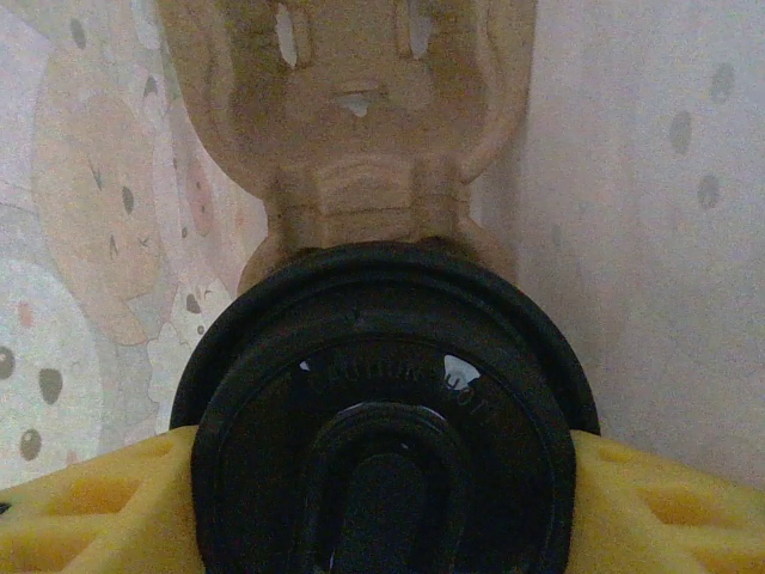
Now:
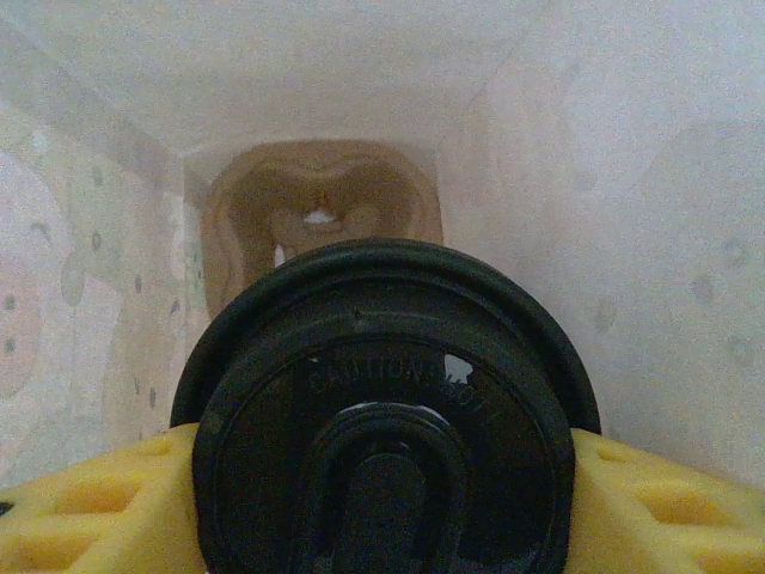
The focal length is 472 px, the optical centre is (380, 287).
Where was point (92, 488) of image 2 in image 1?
on the gripper
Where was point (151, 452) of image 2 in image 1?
on the gripper
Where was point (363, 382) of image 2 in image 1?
moved
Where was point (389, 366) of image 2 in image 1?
moved
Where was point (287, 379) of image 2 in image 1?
moved
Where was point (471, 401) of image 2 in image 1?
moved
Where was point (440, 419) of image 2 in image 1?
moved
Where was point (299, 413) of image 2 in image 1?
moved
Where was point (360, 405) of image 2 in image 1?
moved
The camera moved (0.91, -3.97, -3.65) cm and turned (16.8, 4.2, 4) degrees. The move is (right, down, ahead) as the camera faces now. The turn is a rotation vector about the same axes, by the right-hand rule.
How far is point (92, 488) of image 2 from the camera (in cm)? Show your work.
In image 1: it moves with the camera, so can't triangulate
Estimated depth: about 7.2 cm
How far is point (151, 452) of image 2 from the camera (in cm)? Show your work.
In image 1: it moves with the camera, so can't triangulate
Estimated depth: about 8.0 cm
